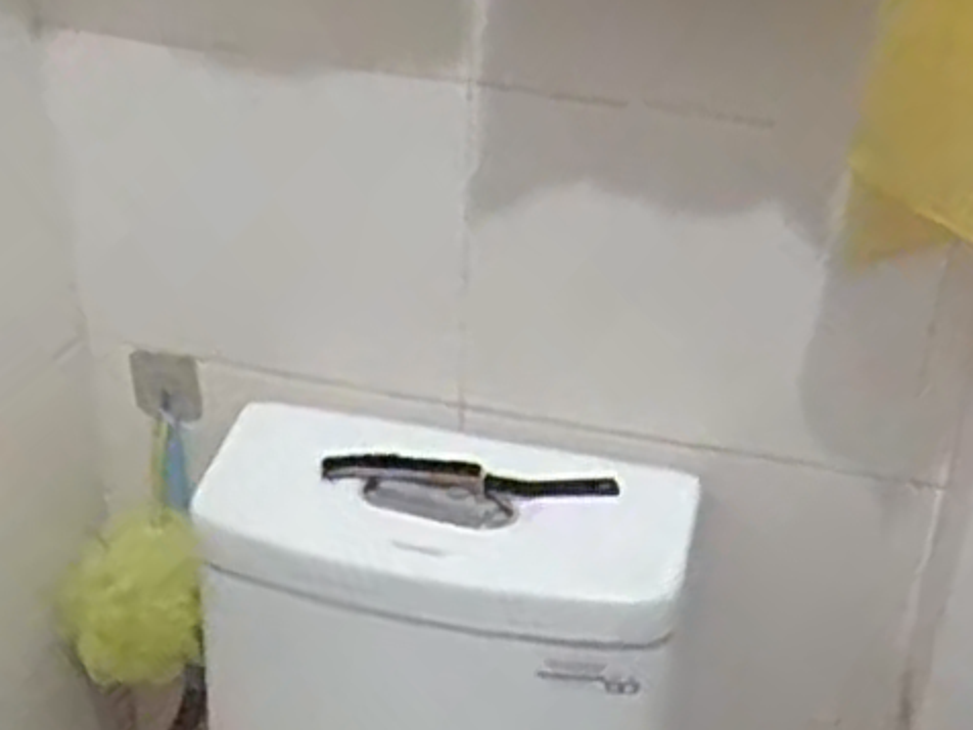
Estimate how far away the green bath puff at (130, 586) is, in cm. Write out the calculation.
Edge pixels: (132, 510), (132, 689)
Physical span ≈ 14.7 cm
Span in the image = 689 - 510 = 179 px
Focal length ≈ 1320 px
Depth = focal length · physical span / span in the image = 1320 · 14.7 / 179 = 108.4 cm
